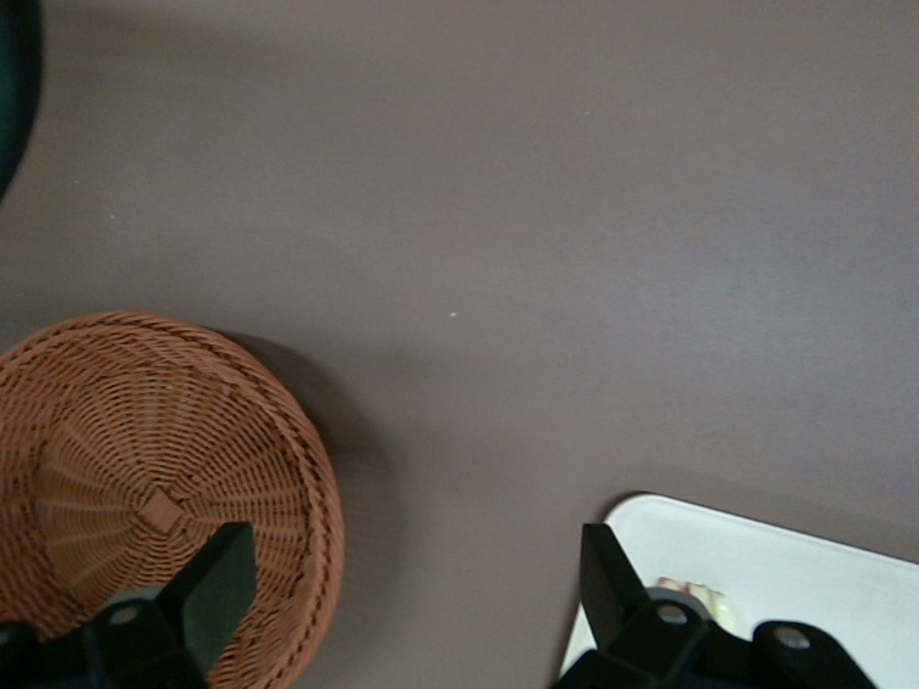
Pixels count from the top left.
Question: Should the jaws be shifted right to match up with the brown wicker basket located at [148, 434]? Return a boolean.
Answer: False

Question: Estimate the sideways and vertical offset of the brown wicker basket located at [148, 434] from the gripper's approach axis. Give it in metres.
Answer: 0.218 metres to the left, 0.048 metres down

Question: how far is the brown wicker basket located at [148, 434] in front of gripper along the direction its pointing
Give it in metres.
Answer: Around 0.239 metres

